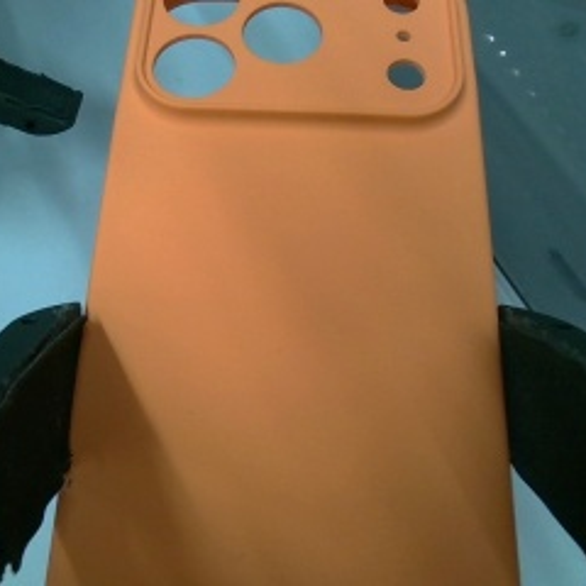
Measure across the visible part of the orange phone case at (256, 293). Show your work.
Actual size ≈ 6.4 cm
Endpoints: (89, 293), (491, 293)
Size in pixels = 491 - 89 = 402 px
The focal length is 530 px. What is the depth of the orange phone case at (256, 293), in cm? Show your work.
Distance = focal length * actual size / size in pixels = 530 * 6.4 / 402 = 8.4 cm
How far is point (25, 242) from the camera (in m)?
0.189
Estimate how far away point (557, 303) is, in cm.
17.2
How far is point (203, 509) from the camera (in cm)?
7.6
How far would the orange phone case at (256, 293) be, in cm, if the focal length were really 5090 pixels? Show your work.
Distance = focal length * actual size / size in pixels = 5090 * 6.4 / 402 = 81.0 cm
